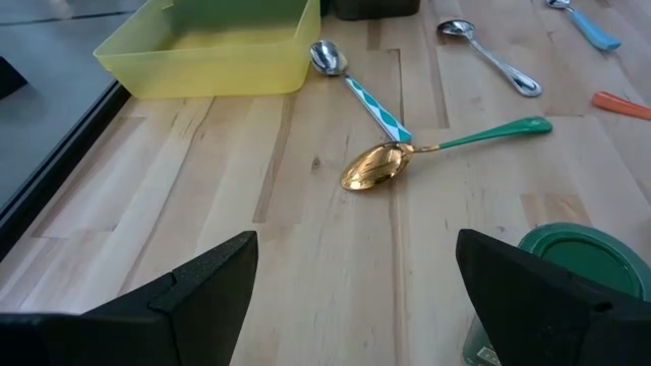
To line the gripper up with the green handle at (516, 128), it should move 15.7cm to the right and 0.4cm up.
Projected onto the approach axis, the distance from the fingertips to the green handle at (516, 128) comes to 19.7cm.
